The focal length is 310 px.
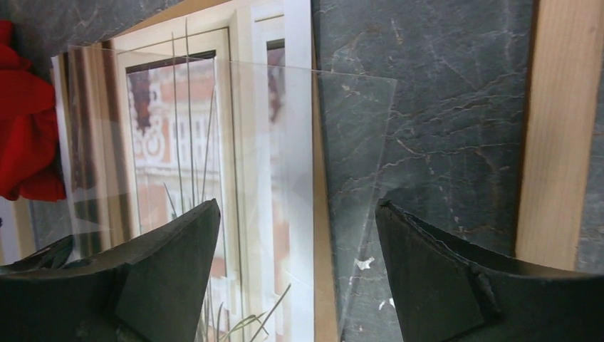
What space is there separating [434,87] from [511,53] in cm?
3.0

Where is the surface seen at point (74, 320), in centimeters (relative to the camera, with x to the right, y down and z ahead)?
(-4.2, 2.8, 5.7)

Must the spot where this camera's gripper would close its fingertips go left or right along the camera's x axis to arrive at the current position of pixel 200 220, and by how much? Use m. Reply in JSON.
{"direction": "left", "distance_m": 0.037}

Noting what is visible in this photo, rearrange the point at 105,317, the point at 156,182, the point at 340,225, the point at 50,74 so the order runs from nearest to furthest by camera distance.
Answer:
the point at 105,317, the point at 340,225, the point at 156,182, the point at 50,74

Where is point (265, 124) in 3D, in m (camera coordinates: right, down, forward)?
(-0.020, -0.028, 0.179)

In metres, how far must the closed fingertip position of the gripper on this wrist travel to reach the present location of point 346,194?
0.03

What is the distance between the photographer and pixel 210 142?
0.670 feet

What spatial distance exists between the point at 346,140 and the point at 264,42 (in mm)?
73

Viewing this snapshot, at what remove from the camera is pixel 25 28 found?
1.089 feet

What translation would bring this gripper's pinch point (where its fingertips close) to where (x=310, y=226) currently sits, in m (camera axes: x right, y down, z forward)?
(0.007, 0.014, 0.023)

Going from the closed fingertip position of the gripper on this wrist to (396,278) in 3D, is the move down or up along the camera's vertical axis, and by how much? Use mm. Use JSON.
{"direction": "down", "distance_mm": 25}

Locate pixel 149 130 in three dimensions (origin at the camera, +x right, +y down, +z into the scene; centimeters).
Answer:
(-11.6, -3.3, 23.7)

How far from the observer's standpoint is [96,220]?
30.0 centimetres

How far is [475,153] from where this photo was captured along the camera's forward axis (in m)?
0.13

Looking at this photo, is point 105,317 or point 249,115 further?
point 249,115

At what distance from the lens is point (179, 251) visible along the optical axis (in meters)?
0.10

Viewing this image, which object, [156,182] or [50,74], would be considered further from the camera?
[50,74]

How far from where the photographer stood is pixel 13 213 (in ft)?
1.23

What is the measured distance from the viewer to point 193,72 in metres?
0.20

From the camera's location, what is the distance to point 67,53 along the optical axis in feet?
0.96

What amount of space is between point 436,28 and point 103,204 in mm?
305

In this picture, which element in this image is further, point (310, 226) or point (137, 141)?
point (137, 141)

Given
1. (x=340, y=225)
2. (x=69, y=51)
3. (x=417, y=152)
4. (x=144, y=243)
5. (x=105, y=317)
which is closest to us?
(x=105, y=317)

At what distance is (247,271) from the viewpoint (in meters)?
0.20

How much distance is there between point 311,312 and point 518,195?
0.12 meters

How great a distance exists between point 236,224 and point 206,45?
4.57 inches
